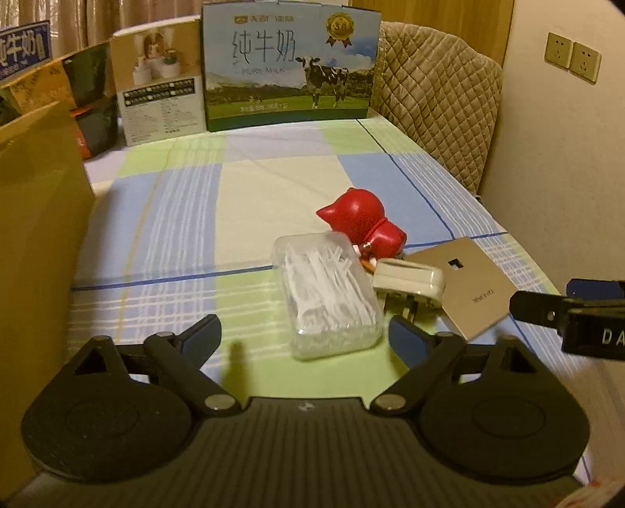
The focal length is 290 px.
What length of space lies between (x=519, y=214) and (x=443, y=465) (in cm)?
88.0

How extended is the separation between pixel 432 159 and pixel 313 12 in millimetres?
279

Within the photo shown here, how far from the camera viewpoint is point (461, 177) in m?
0.703

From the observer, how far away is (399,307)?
0.197 m

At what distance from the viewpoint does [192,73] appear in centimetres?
33.6

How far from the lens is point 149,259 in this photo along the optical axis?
0.719 feet

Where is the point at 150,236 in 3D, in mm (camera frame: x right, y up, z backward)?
(-141, 10, -239)

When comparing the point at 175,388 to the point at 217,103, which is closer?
the point at 175,388

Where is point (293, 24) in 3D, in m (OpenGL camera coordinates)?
(-0.017, 0.317, -0.325)

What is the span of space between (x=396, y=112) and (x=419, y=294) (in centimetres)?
51.6

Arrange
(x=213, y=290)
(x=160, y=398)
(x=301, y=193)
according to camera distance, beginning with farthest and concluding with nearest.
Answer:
(x=301, y=193), (x=213, y=290), (x=160, y=398)

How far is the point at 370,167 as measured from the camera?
1.130 feet

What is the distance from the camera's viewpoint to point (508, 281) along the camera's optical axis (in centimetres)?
21.2

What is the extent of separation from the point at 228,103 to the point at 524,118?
0.756m

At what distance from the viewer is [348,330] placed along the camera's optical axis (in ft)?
0.539

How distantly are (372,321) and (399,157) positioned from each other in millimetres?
281

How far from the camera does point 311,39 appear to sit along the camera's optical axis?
0.350 metres

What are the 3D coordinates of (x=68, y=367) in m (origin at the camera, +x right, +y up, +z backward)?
(-0.072, -0.037, -0.061)

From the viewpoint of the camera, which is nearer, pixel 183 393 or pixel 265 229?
pixel 183 393

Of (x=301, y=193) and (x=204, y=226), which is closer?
(x=204, y=226)

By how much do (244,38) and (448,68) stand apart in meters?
0.471

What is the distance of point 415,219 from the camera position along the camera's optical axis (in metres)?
0.276

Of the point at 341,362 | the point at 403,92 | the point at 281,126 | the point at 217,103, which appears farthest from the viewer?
the point at 403,92
